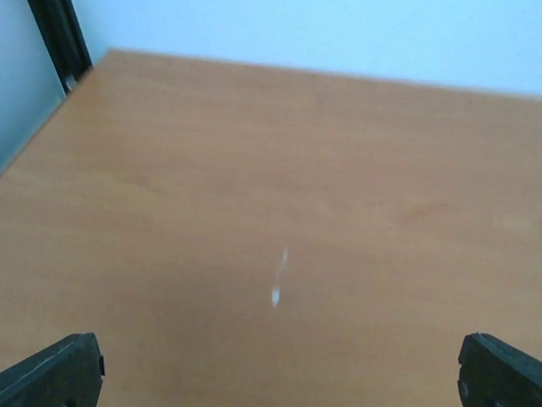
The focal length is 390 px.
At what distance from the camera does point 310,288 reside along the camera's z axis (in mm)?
238

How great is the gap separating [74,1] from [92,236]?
1.002 feet

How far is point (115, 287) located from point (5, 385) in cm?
17.4

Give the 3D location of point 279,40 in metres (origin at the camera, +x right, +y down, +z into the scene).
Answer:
(0.010, -0.177, 0.429)

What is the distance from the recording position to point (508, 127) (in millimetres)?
364

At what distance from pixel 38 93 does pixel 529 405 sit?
49.0cm

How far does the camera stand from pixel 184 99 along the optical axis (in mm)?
376

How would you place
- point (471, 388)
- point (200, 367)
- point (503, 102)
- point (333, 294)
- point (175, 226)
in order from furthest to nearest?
point (503, 102) > point (175, 226) > point (333, 294) > point (200, 367) > point (471, 388)

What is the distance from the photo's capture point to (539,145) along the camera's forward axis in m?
0.35

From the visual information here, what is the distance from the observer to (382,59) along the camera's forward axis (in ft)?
1.41

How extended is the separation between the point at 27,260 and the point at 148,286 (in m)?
0.08

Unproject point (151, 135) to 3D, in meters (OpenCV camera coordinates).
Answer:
(-0.101, -0.057, 0.334)

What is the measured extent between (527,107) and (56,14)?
494mm

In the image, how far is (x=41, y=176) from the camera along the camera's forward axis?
11.63 inches

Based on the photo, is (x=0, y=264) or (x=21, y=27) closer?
(x=0, y=264)

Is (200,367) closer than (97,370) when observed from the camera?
No

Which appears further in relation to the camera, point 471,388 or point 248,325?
point 248,325

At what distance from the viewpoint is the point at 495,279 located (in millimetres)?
247

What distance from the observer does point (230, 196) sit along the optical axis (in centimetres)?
28.9

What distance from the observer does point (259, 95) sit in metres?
0.38

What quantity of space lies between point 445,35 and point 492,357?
40.6 centimetres

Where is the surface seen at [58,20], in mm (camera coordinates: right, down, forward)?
(-225, -193, 418)

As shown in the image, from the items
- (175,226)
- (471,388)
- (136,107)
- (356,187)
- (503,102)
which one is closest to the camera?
(471,388)
